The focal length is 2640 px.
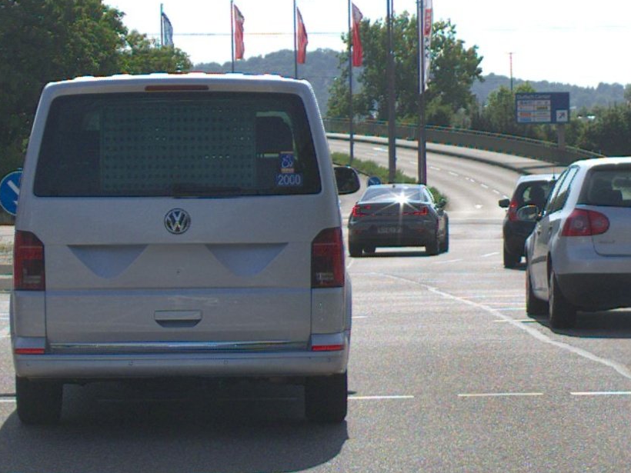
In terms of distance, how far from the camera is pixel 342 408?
14072 millimetres

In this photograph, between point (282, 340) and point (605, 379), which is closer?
point (282, 340)

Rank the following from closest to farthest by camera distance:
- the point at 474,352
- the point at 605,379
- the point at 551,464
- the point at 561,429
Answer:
1. the point at 551,464
2. the point at 561,429
3. the point at 605,379
4. the point at 474,352

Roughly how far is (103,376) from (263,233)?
3.58ft

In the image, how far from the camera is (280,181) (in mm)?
13578

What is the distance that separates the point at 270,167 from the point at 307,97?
0.42m

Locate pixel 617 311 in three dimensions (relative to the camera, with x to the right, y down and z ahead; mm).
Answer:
(2469, 606, 21586)

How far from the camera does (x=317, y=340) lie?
534 inches

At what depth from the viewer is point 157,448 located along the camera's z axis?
541 inches

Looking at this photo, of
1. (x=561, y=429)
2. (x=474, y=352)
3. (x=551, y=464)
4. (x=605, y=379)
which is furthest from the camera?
(x=474, y=352)

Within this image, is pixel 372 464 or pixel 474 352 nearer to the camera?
pixel 372 464

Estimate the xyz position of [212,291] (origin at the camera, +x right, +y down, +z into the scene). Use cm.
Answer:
(-52, 28, 1348)

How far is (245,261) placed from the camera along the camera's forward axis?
13465 millimetres

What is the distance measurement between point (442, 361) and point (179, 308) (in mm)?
5807

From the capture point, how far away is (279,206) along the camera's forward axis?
13.5m

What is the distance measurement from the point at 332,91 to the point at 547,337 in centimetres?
837

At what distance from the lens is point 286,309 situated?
532 inches

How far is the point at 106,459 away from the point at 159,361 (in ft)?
1.94

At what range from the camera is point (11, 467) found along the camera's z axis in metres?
13.0

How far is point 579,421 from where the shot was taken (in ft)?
49.1

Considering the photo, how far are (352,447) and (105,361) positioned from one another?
1.37 meters

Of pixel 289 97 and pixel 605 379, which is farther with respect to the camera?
pixel 605 379

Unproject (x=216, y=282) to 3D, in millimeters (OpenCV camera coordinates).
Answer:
(-508, 236, 13523)
